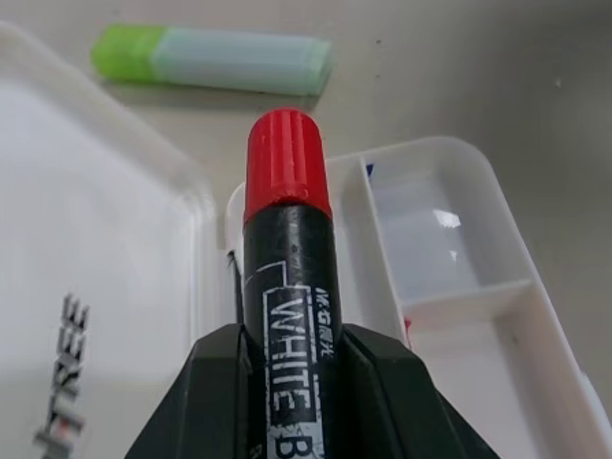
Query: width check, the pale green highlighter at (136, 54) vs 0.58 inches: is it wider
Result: yes
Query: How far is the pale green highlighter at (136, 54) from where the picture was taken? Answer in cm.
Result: The z-distance from the camera to the pale green highlighter at (136, 54) is 27.8 centimeters.
